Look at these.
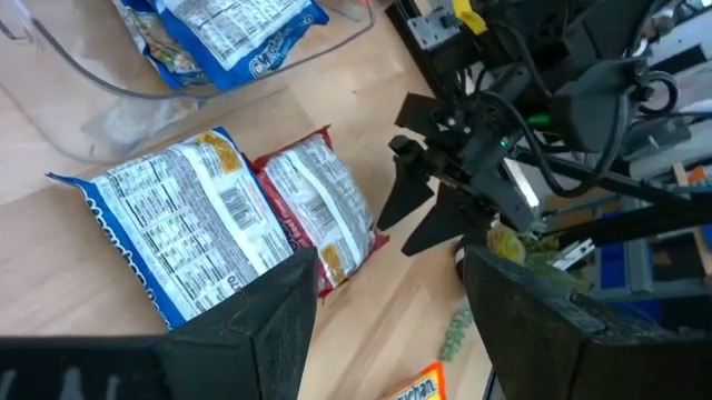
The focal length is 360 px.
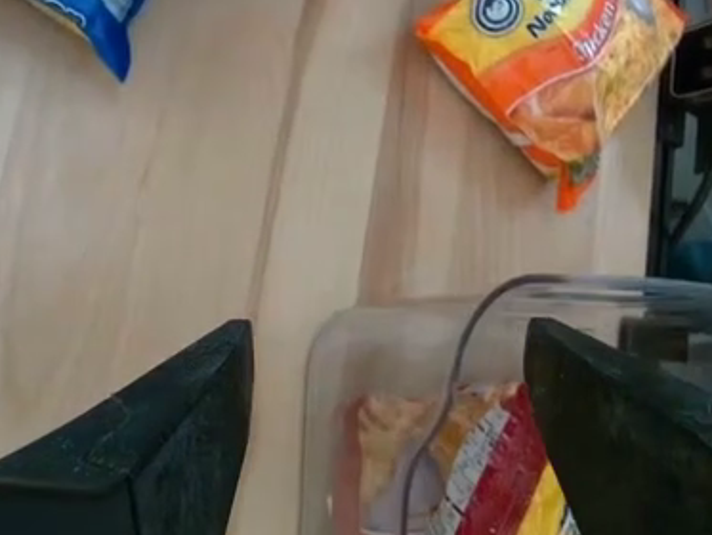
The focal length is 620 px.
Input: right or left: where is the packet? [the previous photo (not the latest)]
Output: left
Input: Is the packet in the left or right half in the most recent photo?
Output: right
